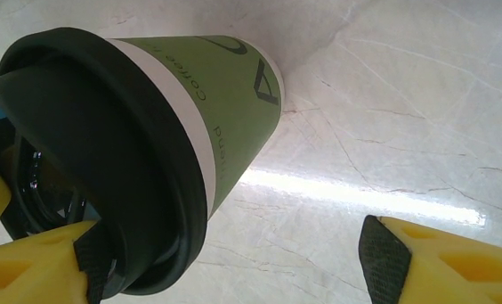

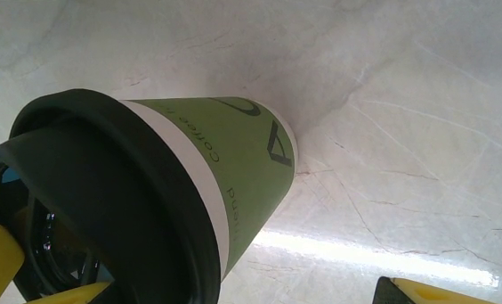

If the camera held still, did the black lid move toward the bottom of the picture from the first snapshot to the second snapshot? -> yes
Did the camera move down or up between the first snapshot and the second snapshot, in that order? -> up
